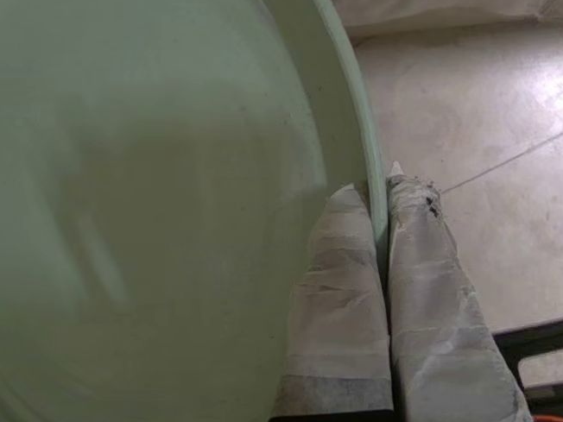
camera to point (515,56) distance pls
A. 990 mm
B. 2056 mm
A
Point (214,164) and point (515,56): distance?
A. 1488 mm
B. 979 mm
B
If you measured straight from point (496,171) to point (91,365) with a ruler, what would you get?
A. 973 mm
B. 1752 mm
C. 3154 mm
A
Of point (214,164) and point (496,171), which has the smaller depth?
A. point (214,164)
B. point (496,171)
A
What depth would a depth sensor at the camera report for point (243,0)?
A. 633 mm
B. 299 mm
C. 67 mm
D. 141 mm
D
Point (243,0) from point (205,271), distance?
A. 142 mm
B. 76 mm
B
